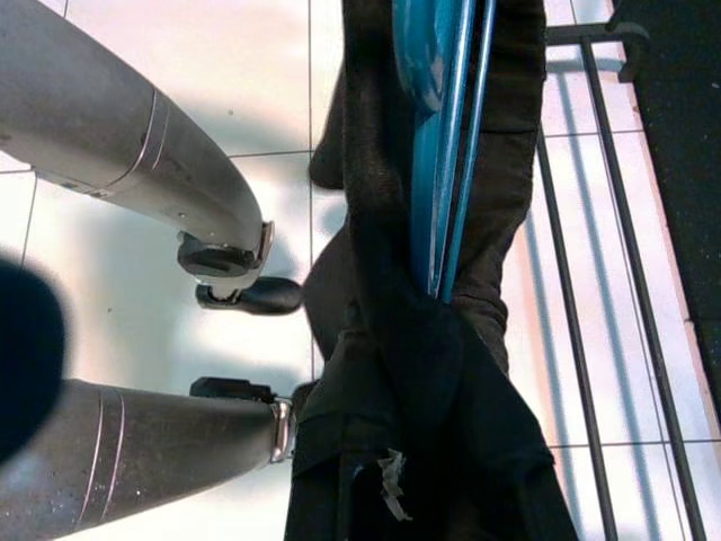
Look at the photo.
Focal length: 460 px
What depth does the camera see the garment at column 416, row 395 at? Answer: It's roughly 6.4 centimeters from the lens.
Which is nearest the camera out of the surface at column 39, row 463 and the surface at column 573, row 175? Answer: The surface at column 39, row 463 is closer.
Give an estimate of the distance between the surface at column 151, row 177 and the surface at column 443, row 389. Answer: That's roughly 30.8 centimeters.
Which of the surface at column 443, row 389 and the surface at column 151, row 177 is at the front, depth-wise? Answer: It looks like the surface at column 443, row 389 is nearer.
Looking at this photo, would you say the surface at column 149, row 144 is nearer to the camera than the surface at column 606, row 233? True or false? Answer: True.
Tell me the distance from the viewpoint to the surface at column 190, row 216. Answer: Close to 38.2 centimeters.
